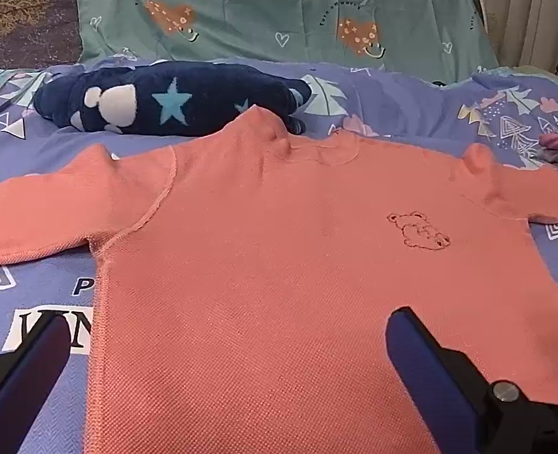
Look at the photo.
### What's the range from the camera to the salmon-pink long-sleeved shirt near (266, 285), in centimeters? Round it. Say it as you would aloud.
Twenty-five centimetres

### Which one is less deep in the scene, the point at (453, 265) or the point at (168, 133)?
The point at (453, 265)

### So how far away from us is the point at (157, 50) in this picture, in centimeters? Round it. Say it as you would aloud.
Ninety-four centimetres

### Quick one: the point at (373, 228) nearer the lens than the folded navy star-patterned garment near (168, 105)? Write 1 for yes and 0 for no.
1

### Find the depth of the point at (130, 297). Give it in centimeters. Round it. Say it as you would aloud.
Twenty-two centimetres

